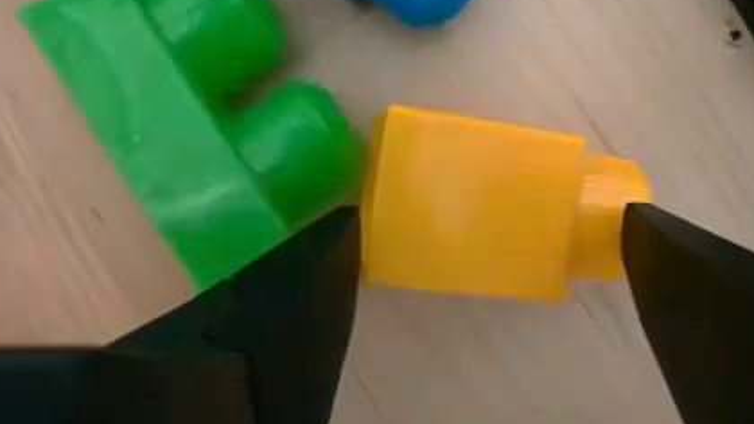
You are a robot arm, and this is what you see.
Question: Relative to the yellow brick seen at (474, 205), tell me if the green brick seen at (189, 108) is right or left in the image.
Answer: left

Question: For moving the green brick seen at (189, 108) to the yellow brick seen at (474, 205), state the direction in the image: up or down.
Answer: down

